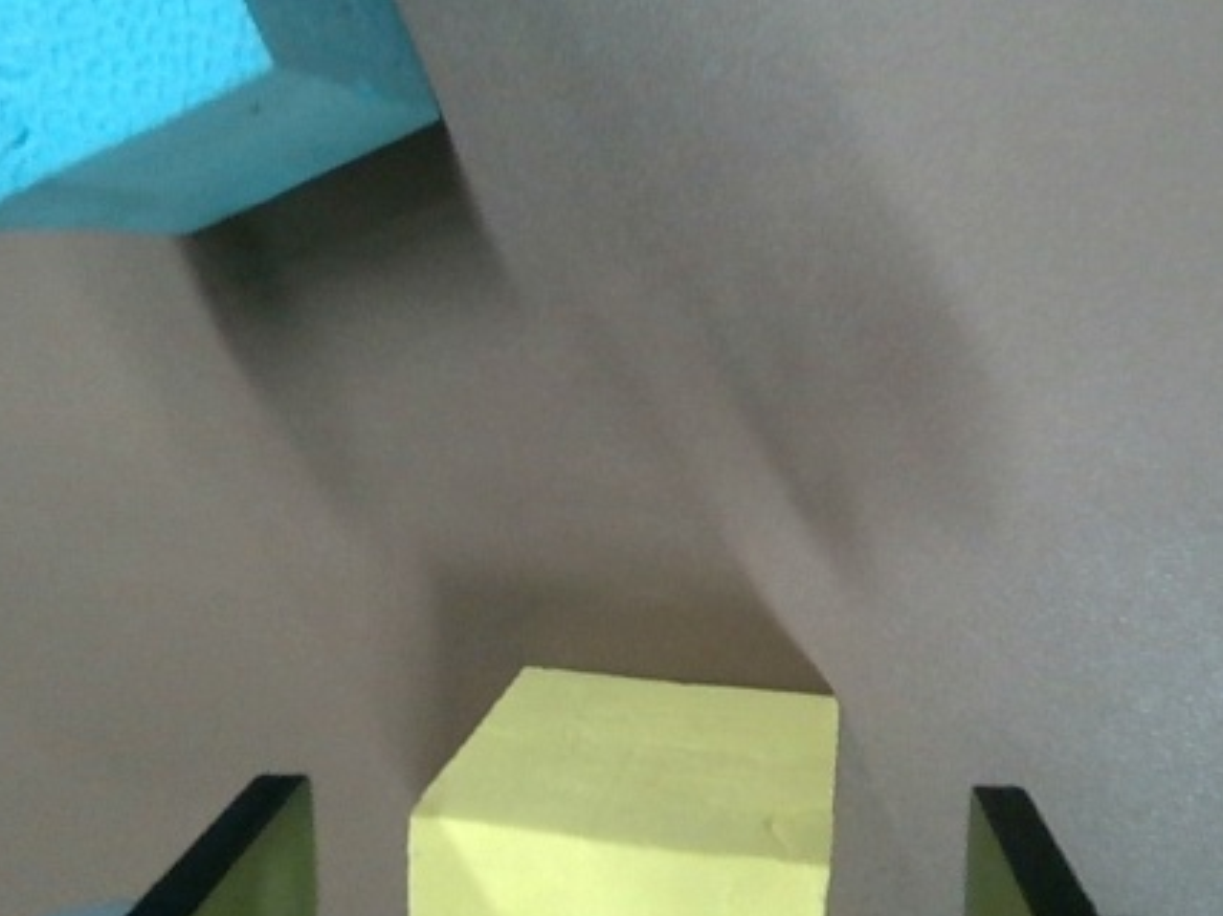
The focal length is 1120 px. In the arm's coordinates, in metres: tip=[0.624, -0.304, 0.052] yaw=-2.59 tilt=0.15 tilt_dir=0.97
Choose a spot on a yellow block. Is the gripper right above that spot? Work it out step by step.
Yellow block: pixel (624, 842)
Going straight down, the gripper lands at: (642, 843)
Offset right in the picture ≈ -0.002 m
Offset up in the picture ≈ 0.001 m
Picture right, in the arm's axes = (cos(yaw), sin(yaw)) = (cos(-2.59), sin(-2.59)) = (-0.852, -0.524)
Picture up, in the arm's axes = (-sin(yaw), cos(yaw)) = (0.524, -0.852)
Move = offset right × picture right + offset up × picture up = -0.002 × (-0.852, -0.524) + 0.001 × (0.524, -0.852) = (0.002, 0.000) m
Target = tip + move = (0.624, -0.304) + (0.002, 0.000) = (0.626, -0.304) m
Length of the move = √(0.002² + 0.000²) = 0.002 m
Lined up (within 0.02 m)? 0.002 < 0.02, so yes
